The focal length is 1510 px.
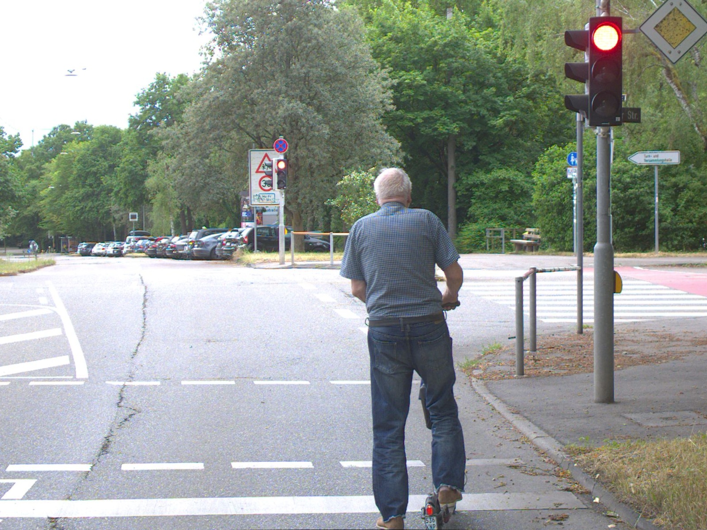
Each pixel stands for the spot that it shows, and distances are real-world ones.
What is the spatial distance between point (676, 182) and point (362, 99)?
41.2 ft

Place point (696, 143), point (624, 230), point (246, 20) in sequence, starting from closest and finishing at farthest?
1. point (624, 230)
2. point (696, 143)
3. point (246, 20)

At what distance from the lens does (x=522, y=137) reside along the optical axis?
6149 centimetres

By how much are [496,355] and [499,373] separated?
2098 millimetres

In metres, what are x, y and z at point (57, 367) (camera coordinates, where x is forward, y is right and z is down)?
(15.70, -3.07, 1.06)

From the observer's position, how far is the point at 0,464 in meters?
9.75

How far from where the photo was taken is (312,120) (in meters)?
51.9

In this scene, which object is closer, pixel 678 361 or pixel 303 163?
pixel 678 361

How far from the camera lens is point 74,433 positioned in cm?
1106

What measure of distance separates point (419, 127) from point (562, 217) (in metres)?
13.7

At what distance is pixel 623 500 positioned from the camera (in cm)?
818

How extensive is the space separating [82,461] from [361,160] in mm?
42504

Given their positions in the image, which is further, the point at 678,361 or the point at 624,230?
the point at 624,230

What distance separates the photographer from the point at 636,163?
44066 millimetres

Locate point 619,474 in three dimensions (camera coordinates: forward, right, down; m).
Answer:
(8.56, 1.50, 1.18)

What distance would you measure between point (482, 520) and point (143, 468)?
2617 millimetres

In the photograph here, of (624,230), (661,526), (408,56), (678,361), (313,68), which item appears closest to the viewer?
(661,526)

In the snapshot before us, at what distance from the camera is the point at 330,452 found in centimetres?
1042

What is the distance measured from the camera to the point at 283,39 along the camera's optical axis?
5087 cm

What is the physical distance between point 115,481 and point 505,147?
183 feet

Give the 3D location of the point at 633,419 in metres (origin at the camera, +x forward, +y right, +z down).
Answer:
(11.46, 2.12, 1.16)

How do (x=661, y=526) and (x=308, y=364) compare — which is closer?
(x=661, y=526)

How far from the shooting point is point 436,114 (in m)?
60.4
